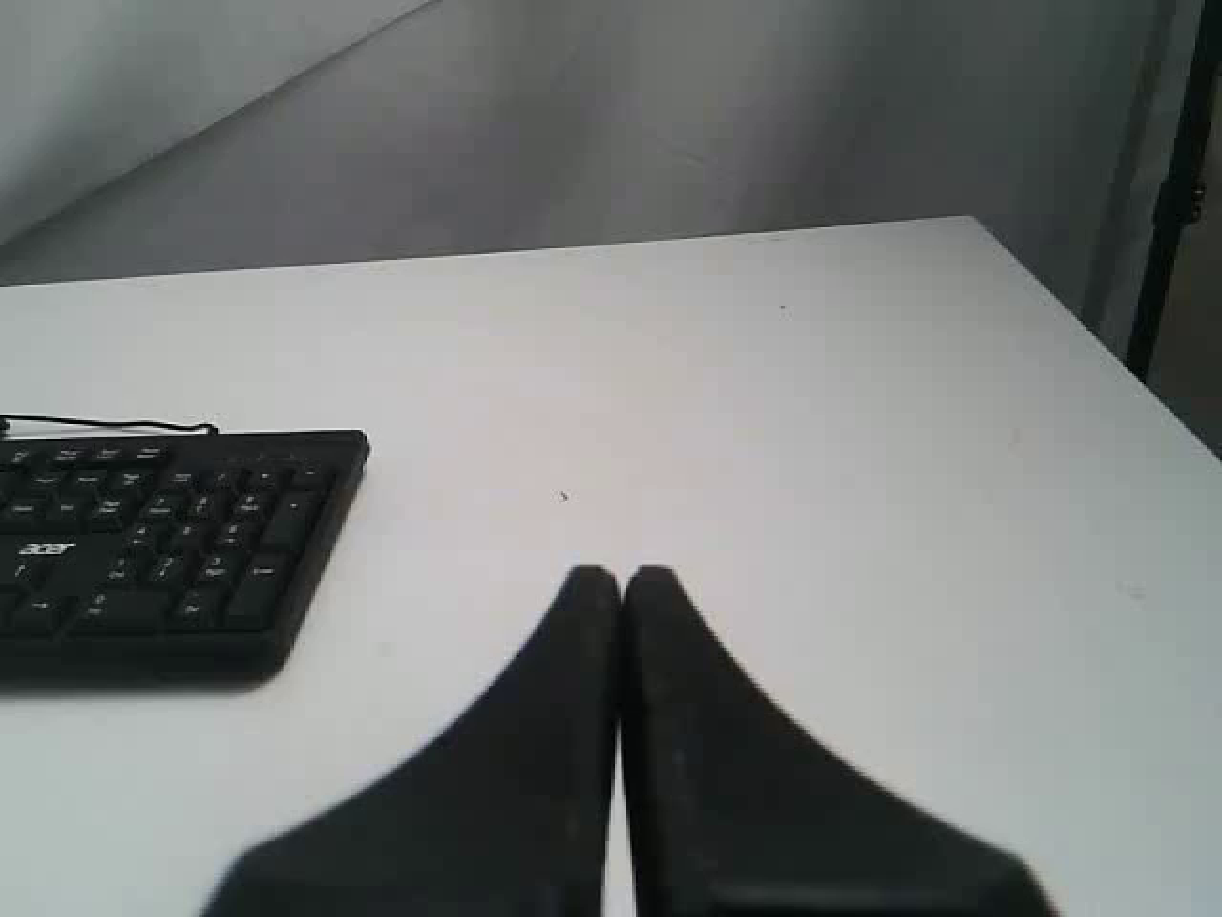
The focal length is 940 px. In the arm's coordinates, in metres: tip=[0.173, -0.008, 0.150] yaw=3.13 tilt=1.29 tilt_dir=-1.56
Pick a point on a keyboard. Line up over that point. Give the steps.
Keyboard: pixel (163, 558)
Going straight down, the gripper lands: below the picture
Error right in the picture ≈ -0.188 m
Error up in the picture ≈ 0.196 m
Picture right, in the arm's axes = (cos(yaw), sin(yaw)) = (cos(3.13), sin(3.13)) = (-1.000, 0.012)
Picture up, in the arm's axes = (-sin(yaw), cos(yaw)) = (-0.012, -1.000)
Move = error right × picture right + error up × picture up = -0.188 × (-1.000, 0.012) + 0.196 × (-0.012, -1.000) = (0.186, -0.198) m
New position = tip + move = (0.173, -0.008) + (0.186, -0.198) = (0.359, -0.206) m
Length of the move = √(0.186² + (-0.198)²) = 0.272 m
Lined up already (within 0.02 m)? 0.272 ≥ 0.02, so no
